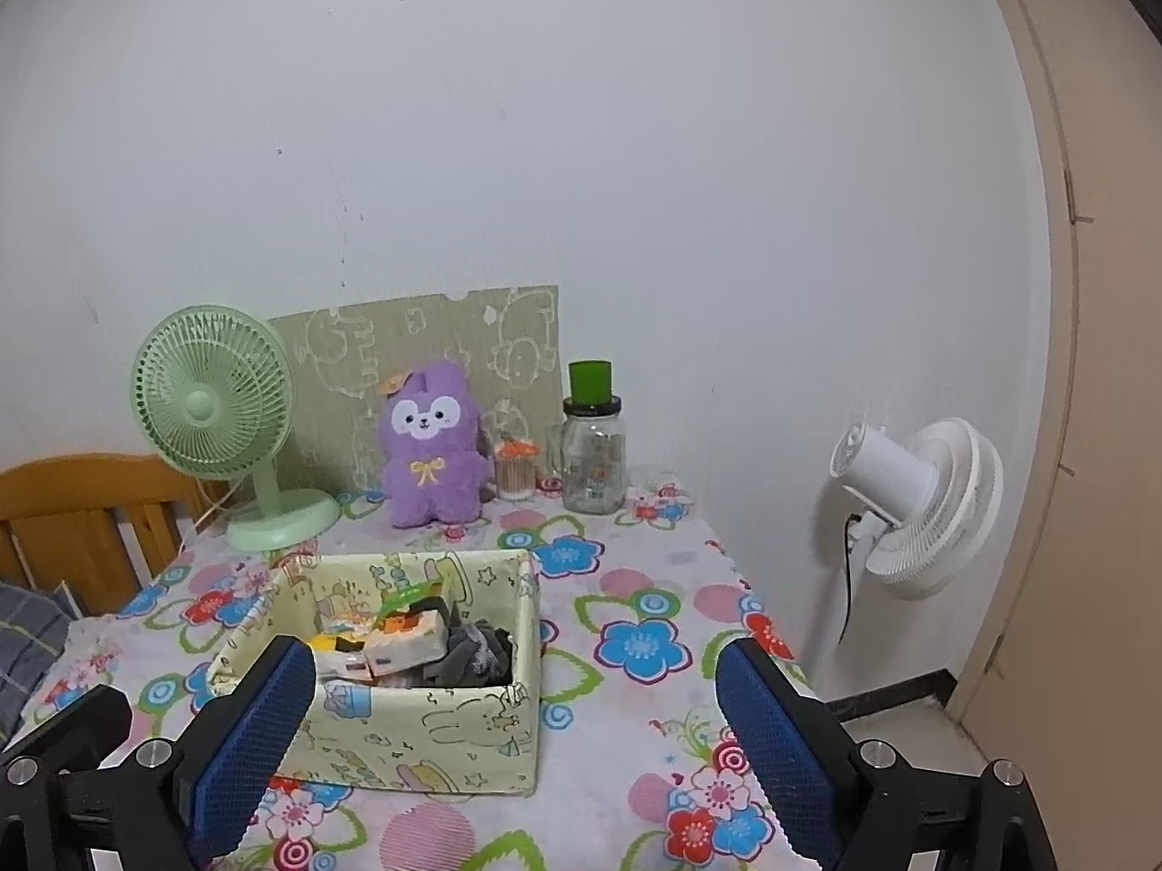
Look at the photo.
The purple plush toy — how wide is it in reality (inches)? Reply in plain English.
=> The width across the purple plush toy works out to 4.9 inches.
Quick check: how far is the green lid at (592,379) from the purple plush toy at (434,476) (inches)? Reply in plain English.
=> The green lid at (592,379) and the purple plush toy at (434,476) sit about 8.8 inches from each other.
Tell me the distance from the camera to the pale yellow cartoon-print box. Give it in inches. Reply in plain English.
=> From the viewpoint of this photo, the pale yellow cartoon-print box is 10.4 inches away.
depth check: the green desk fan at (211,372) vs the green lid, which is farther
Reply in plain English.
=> Looking at the green desk fan at (211,372) and the green lid, the one further back is the green lid.
